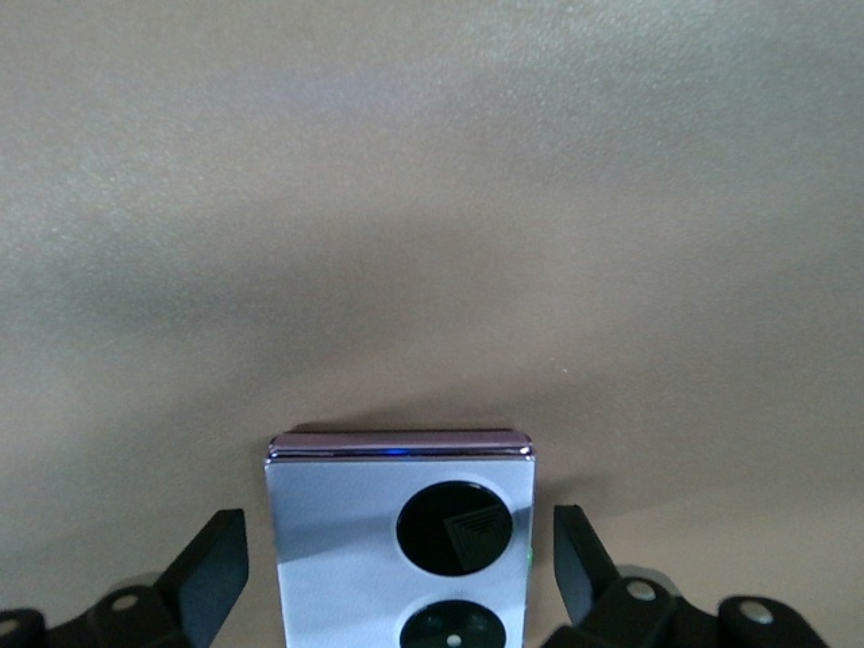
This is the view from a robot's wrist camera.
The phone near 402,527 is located 1.0 in from the end effector's fingertips.
